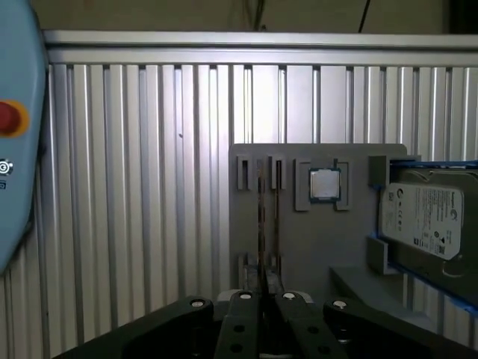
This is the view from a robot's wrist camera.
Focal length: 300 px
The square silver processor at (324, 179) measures 3.4 centimeters across.
